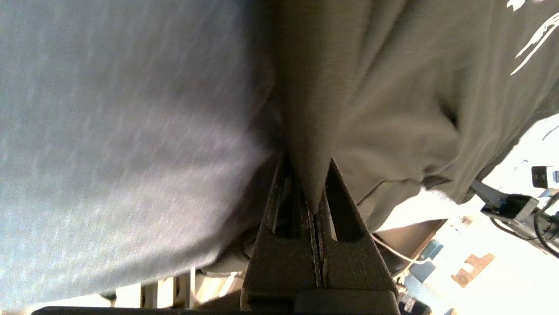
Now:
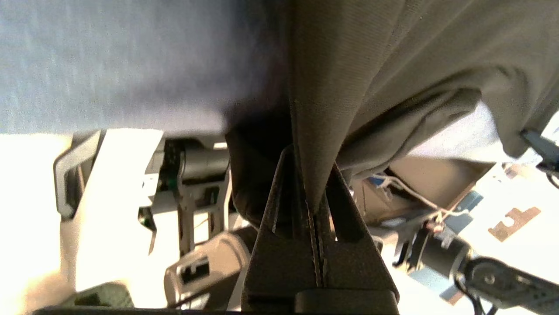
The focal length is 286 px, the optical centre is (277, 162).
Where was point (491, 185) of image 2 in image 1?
[449, 235]
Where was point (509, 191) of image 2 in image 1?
[466, 240]
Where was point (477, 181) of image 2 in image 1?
[437, 230]
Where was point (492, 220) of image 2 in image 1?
[454, 267]
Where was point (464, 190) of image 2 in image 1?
[426, 239]
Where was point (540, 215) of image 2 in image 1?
[495, 260]
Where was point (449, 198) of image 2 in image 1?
[413, 247]
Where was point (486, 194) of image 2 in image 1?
[446, 243]
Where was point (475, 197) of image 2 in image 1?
[436, 245]
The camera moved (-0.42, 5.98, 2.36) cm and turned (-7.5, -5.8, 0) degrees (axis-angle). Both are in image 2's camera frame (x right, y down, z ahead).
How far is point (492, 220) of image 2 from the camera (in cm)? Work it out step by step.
In image 1: (454, 267)
Lens distortion: small
Corrected for the turn = (454, 267) rotated by (7.5, 5.8, 0) degrees = (489, 232)
Disparity in y = 232 - 220 = 12 px
Pixels from centre = 232 - 162 = 70 px
Depth = (focal length * move down - pixels from centre * move ahead) / disparity = (286 * 5.98 - 70 * 2.36) / 12 = (1710.28 - 165.2) / 12 = 1545.08 / 12 = 128.8 cm
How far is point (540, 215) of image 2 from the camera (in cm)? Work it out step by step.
In image 1: (495, 260)
Lens distortion: too large to triangulate
Depth: about 119.4 cm
